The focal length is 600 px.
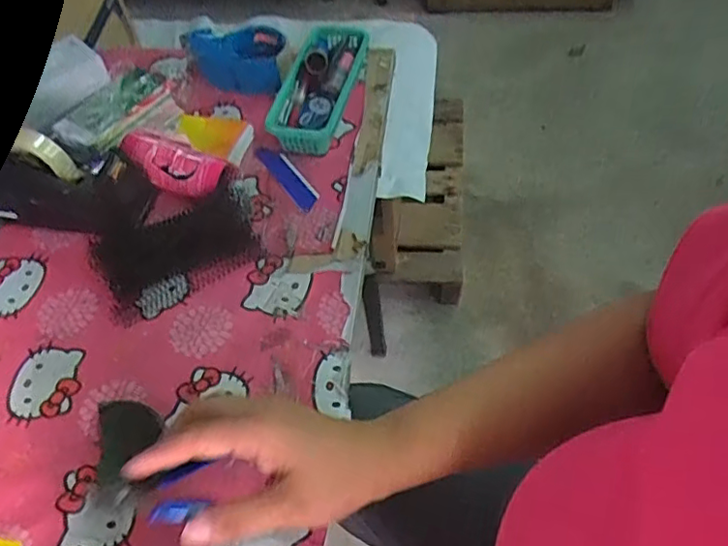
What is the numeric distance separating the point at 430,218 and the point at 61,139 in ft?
2.998

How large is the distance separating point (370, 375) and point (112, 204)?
2.566 feet

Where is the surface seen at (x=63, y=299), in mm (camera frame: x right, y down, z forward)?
(-339, 30, 672)

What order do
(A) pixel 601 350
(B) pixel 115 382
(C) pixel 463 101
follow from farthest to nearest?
(C) pixel 463 101 → (B) pixel 115 382 → (A) pixel 601 350

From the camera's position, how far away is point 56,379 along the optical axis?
61.7 cm

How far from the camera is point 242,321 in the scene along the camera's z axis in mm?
640

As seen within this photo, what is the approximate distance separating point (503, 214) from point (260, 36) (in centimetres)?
82.4

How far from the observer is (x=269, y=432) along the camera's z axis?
0.344 meters

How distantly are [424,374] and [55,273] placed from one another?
2.861ft

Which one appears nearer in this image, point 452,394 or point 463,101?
point 452,394

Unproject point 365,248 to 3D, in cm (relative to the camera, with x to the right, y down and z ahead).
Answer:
(0.2, -2.8, 68.2)

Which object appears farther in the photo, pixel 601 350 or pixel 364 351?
pixel 364 351

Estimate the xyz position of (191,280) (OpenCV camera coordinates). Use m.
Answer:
(-0.196, 0.008, 0.676)

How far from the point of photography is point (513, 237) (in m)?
1.487

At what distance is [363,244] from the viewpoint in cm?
68.2

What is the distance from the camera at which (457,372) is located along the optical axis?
1397 millimetres

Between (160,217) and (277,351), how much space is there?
23.1 centimetres

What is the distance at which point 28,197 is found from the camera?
0.691 m

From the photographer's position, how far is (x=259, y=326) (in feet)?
2.080

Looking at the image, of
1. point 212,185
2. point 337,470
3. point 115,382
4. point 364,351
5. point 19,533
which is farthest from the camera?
point 364,351

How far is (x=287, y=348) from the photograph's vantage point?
2.013 feet

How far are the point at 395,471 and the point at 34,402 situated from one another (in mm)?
431

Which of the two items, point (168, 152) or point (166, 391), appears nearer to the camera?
point (166, 391)
